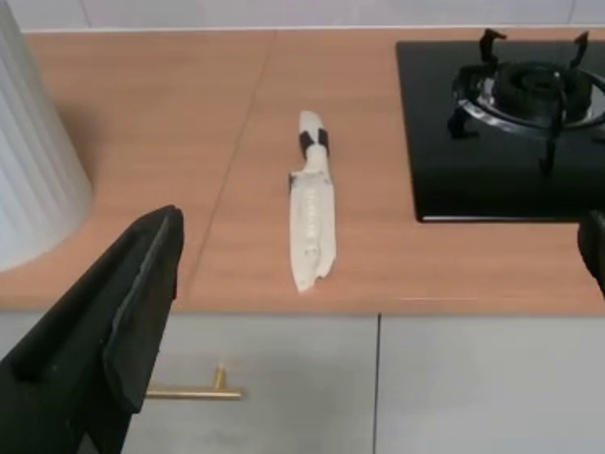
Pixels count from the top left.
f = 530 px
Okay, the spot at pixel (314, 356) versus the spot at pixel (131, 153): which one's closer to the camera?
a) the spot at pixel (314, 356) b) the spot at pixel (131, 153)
a) the spot at pixel (314, 356)
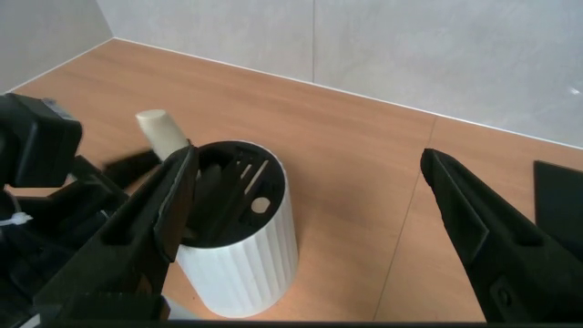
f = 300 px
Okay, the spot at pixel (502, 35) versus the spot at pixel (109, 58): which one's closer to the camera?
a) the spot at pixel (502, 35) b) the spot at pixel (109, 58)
a) the spot at pixel (502, 35)
